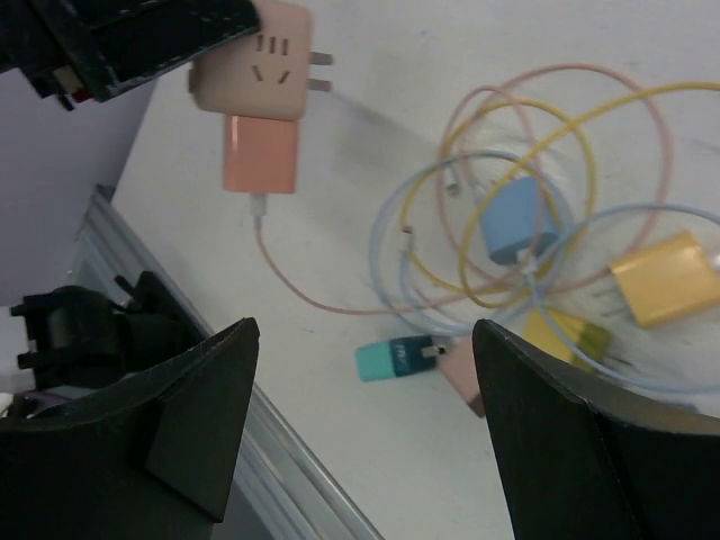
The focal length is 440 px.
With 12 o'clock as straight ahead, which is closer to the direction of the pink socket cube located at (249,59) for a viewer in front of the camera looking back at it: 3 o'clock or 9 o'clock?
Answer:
3 o'clock
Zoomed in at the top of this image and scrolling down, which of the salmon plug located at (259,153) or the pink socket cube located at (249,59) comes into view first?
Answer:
the pink socket cube
